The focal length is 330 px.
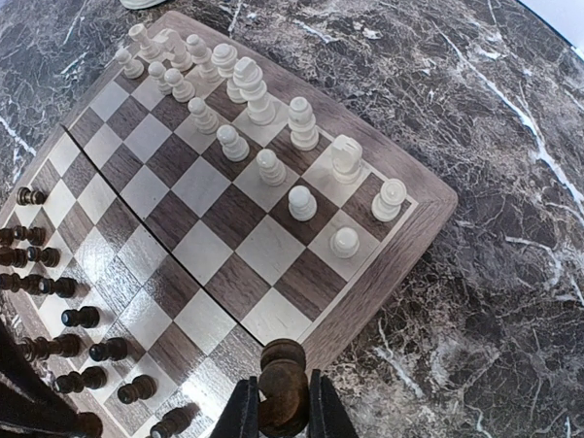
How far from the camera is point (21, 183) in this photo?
23.1cm

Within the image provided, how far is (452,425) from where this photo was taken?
0.176m

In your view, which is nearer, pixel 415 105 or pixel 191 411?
pixel 191 411

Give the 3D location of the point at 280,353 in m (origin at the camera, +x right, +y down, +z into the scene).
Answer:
(-0.004, 0.045, 0.106)

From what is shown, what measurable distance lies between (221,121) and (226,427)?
0.191 metres

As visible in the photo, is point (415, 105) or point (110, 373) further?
point (415, 105)

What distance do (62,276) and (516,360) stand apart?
33.2 cm

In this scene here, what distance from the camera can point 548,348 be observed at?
177mm

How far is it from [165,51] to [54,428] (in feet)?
0.869

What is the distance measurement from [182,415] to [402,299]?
0.157m

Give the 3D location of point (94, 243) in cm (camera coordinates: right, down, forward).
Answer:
(-13.9, 1.7, 20.7)

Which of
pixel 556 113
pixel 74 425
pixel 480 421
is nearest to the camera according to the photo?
pixel 74 425

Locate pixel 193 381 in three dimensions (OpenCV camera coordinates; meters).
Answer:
(-0.059, 0.098, 0.179)

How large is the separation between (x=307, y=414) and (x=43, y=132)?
356mm

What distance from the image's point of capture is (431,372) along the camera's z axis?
7.36 inches

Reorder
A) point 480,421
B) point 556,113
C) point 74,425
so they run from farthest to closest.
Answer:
point 556,113 → point 480,421 → point 74,425

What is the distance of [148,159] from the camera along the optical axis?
21.5cm

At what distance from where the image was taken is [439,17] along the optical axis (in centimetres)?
24.3

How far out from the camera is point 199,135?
0.214m

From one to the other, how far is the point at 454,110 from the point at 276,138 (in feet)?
0.450

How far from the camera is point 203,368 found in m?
0.180

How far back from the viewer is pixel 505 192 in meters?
0.205

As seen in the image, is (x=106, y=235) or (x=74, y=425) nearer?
(x=74, y=425)
